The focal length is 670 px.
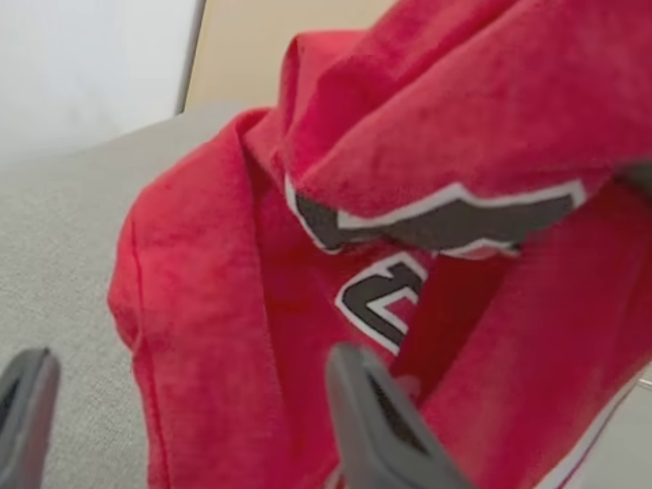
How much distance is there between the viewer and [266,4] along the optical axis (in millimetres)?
1400

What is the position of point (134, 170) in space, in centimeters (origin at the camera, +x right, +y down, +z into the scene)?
(-19.2, -7.6, 66.1)

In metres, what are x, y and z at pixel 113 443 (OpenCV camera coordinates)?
(-0.110, 0.105, 0.330)

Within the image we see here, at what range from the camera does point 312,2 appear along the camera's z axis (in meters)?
1.38

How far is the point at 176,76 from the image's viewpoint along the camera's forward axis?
59.55 inches

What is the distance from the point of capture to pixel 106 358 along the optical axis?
38.1 cm

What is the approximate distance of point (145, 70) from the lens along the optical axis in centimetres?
136.0

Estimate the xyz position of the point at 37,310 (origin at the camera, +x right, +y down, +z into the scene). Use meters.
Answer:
(-0.184, 0.041, 0.402)

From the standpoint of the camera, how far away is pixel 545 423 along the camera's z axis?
0.508 feet

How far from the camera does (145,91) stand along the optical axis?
1.39 metres

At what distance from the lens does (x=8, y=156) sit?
97.1cm

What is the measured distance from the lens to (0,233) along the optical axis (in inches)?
18.52
